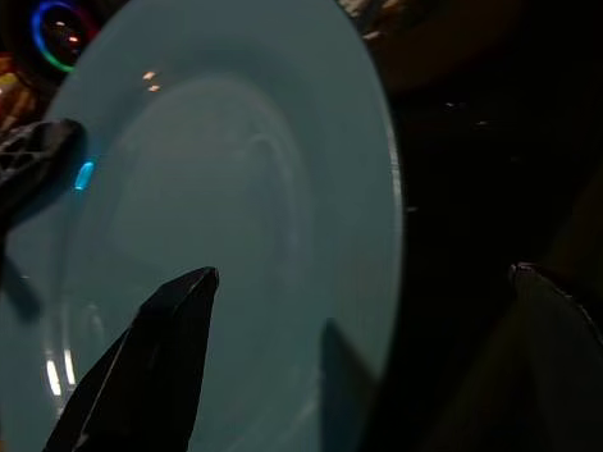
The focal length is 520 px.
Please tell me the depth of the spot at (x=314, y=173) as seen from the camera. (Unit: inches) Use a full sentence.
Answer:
The camera sees the spot at (x=314, y=173) at a depth of 5.6 inches.
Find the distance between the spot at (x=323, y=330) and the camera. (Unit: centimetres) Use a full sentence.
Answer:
The spot at (x=323, y=330) is at a depth of 12.3 centimetres.
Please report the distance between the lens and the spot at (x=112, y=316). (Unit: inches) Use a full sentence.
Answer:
In camera coordinates, the spot at (x=112, y=316) has a depth of 8.0 inches.
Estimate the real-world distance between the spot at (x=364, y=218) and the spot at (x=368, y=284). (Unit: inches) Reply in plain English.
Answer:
Straight-line distance, the spot at (x=364, y=218) to the spot at (x=368, y=284): 0.6 inches.
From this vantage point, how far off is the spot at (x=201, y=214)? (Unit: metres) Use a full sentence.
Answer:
The z-distance from the camera to the spot at (x=201, y=214) is 0.186 metres.
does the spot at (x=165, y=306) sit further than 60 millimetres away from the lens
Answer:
yes
